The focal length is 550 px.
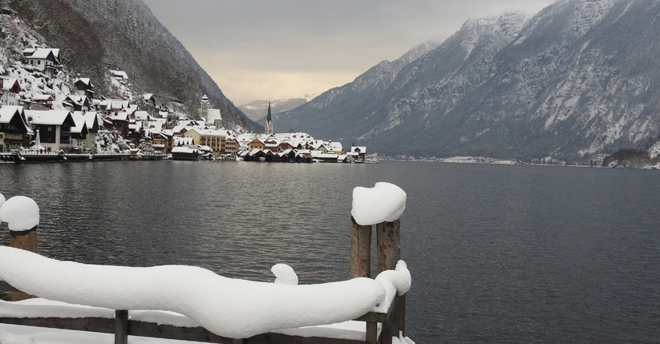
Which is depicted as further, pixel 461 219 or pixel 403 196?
pixel 461 219

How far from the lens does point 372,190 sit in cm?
1154

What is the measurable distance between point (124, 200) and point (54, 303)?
193ft

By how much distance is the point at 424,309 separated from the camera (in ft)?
85.0

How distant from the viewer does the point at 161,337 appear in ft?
29.9

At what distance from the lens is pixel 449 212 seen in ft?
230

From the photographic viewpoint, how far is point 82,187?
258ft

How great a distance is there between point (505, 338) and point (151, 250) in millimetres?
24781

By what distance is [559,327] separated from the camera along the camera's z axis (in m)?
24.3

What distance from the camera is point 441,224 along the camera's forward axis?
57878 mm

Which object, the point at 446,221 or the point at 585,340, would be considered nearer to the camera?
the point at 585,340

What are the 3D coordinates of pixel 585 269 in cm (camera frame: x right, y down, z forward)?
(1759, 668, 3733)

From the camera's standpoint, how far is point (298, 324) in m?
7.92

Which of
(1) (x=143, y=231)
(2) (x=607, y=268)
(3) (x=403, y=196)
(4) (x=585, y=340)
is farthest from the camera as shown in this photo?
(1) (x=143, y=231)

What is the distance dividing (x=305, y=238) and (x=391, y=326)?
118 ft

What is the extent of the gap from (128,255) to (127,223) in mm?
14471

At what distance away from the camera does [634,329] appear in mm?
24460

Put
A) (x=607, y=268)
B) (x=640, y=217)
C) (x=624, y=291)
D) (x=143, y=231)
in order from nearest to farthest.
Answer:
(x=624, y=291) → (x=607, y=268) → (x=143, y=231) → (x=640, y=217)

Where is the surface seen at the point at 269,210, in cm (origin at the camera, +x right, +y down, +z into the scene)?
(-700, 449, 6417)

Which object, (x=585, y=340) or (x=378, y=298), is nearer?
(x=378, y=298)

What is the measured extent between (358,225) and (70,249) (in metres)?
30.0

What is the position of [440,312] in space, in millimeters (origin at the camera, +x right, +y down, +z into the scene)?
(5182, 6569, 25600)

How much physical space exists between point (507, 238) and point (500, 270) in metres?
14.9
